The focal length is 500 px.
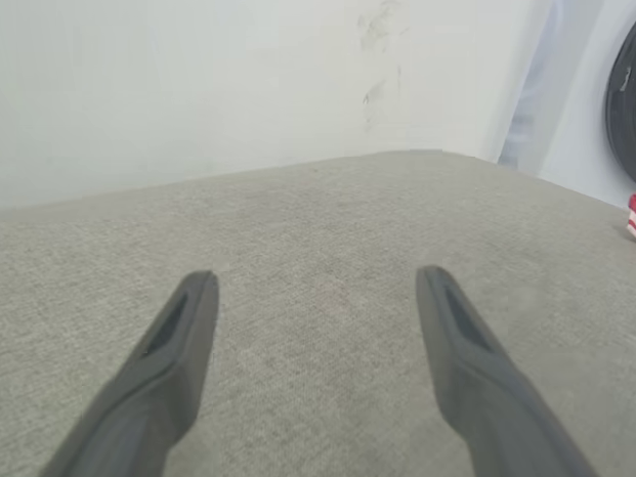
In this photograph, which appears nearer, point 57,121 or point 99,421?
point 99,421

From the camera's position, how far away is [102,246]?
0.807ft

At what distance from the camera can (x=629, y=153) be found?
3.121ft

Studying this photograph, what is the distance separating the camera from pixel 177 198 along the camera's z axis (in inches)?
12.38

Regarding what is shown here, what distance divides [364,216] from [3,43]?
314 mm

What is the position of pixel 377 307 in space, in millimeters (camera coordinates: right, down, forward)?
(27, 31, 224)

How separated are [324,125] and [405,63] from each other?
6.81 inches

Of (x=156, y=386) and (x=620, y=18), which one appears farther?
(x=620, y=18)

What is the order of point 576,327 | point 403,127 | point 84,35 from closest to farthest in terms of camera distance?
point 576,327 → point 84,35 → point 403,127

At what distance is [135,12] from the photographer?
458 mm

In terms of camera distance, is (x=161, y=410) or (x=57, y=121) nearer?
(x=161, y=410)

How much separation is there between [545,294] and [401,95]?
0.568 metres

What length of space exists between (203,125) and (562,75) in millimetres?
726

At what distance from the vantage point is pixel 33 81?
0.423 meters

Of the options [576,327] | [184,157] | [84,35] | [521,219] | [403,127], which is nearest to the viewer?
[576,327]

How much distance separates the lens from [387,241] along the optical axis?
292mm

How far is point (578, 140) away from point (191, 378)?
105.3 cm

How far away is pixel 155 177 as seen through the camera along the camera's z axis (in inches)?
21.23

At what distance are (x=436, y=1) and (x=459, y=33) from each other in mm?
89

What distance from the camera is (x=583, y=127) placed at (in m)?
0.956

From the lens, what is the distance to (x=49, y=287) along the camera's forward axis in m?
0.206

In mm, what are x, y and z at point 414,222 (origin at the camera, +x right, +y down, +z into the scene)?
(64, -11, 328)

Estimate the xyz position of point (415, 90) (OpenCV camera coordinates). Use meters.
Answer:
(0.155, -0.234, 0.789)
